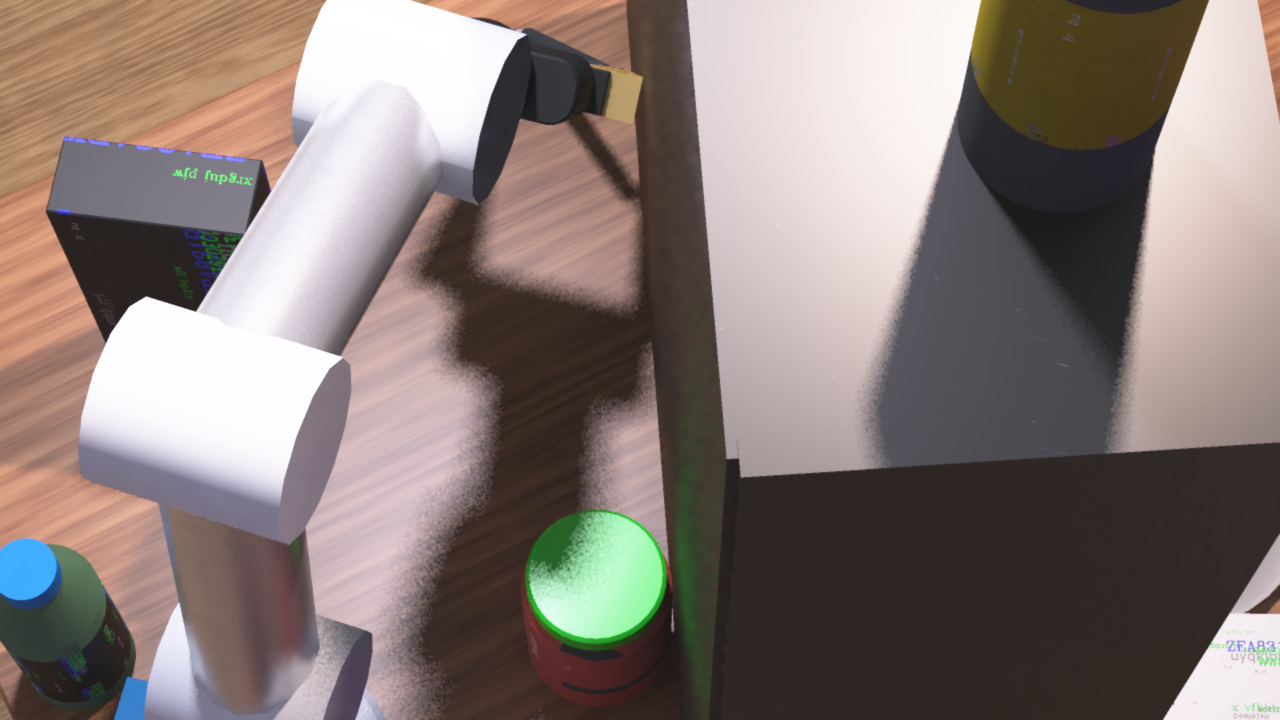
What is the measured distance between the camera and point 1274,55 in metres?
1.525

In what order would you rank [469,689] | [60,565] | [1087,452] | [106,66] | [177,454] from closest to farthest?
1. [1087,452]
2. [177,454]
3. [60,565]
4. [469,689]
5. [106,66]

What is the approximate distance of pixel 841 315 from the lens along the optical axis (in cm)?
79.6

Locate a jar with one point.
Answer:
(597,608)

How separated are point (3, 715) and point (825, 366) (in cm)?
162.6

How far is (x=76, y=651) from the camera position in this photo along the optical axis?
1.302 meters

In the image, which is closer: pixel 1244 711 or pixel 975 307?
pixel 975 307

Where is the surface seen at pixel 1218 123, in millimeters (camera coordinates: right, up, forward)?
(174, 71, 820)

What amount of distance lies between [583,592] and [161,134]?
397 millimetres

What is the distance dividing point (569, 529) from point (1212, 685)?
31.5 cm

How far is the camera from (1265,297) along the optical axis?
79.7 centimetres

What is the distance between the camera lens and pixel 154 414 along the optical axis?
99.2 cm

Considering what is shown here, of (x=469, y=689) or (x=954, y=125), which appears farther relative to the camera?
(x=469, y=689)

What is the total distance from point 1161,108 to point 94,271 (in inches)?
27.31

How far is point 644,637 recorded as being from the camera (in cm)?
130.3

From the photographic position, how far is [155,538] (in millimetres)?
1414

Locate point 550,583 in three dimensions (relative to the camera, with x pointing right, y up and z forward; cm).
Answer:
(-4.2, -10.6, 129.5)

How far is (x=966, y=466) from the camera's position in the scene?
780 mm
